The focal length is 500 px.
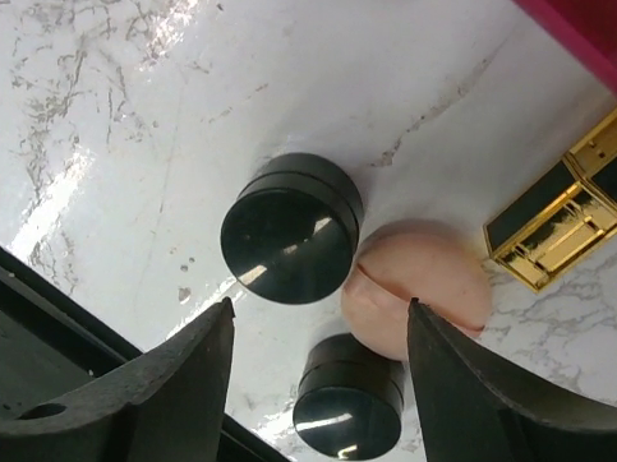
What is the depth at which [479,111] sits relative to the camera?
163mm

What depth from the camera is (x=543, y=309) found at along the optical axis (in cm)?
19.4

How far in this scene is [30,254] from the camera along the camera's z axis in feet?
0.761

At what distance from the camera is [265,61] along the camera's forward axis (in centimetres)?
17.0

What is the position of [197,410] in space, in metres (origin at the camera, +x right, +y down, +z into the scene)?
(-0.024, 0.039, 0.108)

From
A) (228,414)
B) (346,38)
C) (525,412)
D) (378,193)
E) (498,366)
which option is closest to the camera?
(525,412)

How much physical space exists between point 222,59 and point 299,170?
4.6cm

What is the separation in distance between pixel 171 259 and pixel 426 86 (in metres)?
0.127

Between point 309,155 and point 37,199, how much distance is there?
0.122 meters

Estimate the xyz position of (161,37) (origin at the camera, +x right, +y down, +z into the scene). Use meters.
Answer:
(-0.050, -0.066, 0.173)

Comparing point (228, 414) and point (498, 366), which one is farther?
point (228, 414)

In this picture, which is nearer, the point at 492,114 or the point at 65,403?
the point at 65,403

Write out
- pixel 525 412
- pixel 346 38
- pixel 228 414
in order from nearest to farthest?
1. pixel 525 412
2. pixel 346 38
3. pixel 228 414

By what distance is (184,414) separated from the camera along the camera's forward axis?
0.324 ft

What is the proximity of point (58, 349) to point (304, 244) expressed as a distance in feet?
0.563

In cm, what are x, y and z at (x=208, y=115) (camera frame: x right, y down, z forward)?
(-3.6, -4.2, 18.3)

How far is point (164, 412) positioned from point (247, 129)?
118mm

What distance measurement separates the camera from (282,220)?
161mm

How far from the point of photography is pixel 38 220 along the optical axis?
0.727 ft

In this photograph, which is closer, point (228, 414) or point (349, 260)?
point (349, 260)

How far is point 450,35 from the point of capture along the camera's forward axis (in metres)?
0.154

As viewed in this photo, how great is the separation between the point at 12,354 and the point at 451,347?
25.0cm

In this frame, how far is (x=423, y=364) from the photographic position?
125 mm
